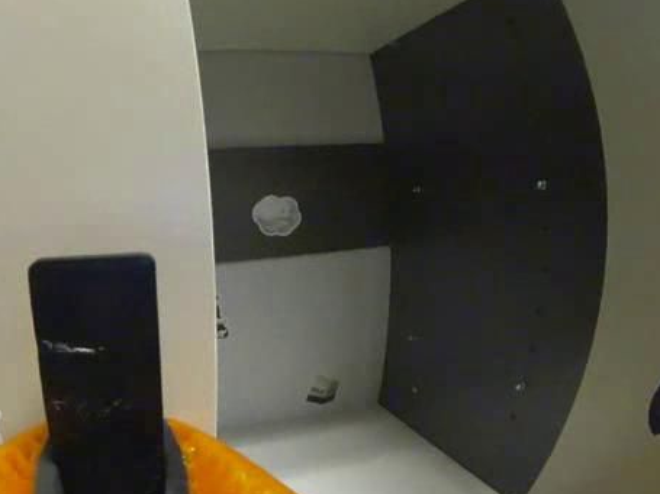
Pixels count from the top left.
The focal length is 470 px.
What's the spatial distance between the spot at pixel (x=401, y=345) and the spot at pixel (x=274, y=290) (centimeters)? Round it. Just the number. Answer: 16
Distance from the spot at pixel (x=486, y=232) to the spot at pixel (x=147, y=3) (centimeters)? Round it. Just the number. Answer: 33
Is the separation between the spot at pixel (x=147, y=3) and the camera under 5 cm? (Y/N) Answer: N
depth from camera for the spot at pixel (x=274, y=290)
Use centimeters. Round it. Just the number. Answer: 48
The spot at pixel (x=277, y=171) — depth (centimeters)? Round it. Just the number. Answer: 46
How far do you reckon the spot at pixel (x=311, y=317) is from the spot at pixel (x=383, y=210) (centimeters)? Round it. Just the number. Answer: 15
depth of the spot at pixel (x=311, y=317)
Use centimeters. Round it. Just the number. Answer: 50
